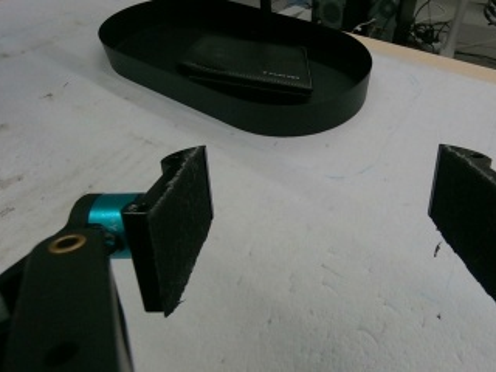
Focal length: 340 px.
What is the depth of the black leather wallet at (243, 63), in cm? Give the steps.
Actual span ≈ 10.8 cm
Edge pixels: (183, 55), (308, 73)
Span in the image = √((308 − 183)² + (73 − 55)²) = 126 px
Depth = focal length × actual span ÷ span in the image = 340 × 10.8 ÷ 126 = 29.1 cm
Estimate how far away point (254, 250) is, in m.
0.20
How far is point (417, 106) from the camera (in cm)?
30.0
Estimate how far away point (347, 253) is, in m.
0.20
